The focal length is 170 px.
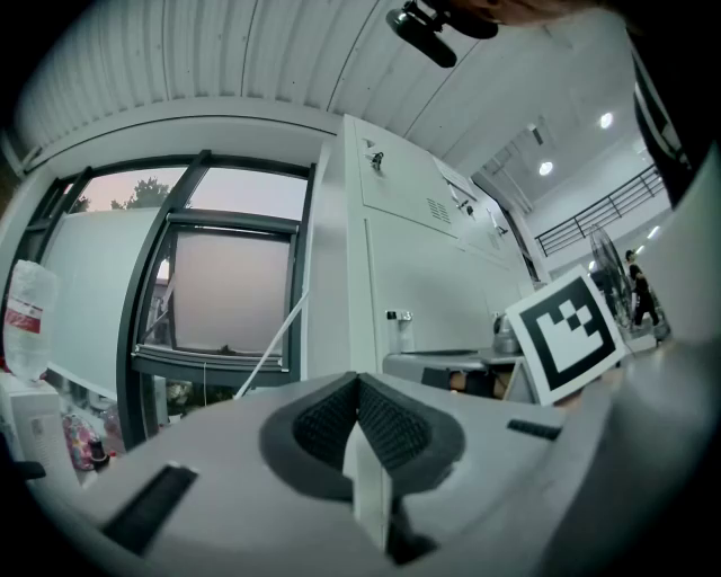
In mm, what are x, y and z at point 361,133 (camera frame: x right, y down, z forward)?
(5, -429, 374)

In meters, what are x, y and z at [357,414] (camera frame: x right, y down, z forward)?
(-0.001, 0.084, 0.097)

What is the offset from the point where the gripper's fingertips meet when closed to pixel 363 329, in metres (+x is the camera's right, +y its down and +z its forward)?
(-0.003, -0.006, 0.081)

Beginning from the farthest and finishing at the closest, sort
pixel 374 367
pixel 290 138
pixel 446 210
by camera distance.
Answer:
pixel 290 138 > pixel 446 210 > pixel 374 367

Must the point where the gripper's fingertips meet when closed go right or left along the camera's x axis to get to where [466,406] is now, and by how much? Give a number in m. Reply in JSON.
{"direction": "right", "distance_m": 0.039}

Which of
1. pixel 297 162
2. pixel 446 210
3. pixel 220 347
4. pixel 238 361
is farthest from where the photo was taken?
pixel 297 162

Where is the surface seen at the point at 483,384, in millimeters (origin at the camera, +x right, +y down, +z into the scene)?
(83, 65, 89)

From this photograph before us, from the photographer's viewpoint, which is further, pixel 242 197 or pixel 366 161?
pixel 242 197

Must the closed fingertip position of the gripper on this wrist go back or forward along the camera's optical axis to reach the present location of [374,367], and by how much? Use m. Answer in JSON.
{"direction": "forward", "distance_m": 0.070}

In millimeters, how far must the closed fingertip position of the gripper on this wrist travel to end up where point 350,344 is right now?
72

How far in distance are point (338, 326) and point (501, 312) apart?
0.399 metres

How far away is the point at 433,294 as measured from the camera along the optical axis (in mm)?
258

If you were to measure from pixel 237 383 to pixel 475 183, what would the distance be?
5586 mm

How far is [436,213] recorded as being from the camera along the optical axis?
1.172 feet

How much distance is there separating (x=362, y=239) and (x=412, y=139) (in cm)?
177.8

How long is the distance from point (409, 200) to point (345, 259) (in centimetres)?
22.2

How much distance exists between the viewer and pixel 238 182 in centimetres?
101.8

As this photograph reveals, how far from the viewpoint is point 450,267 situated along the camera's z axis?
303 mm

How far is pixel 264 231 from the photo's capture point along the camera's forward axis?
36.38 inches

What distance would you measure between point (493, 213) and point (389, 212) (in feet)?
2.246

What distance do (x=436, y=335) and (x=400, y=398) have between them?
0.615 ft

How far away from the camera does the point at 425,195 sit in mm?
368

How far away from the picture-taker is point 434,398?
0.069 meters

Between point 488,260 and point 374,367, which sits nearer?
point 374,367

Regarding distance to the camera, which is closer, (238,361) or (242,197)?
(238,361)

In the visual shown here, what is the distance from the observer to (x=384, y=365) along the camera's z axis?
0.536 ft

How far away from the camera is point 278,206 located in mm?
1080
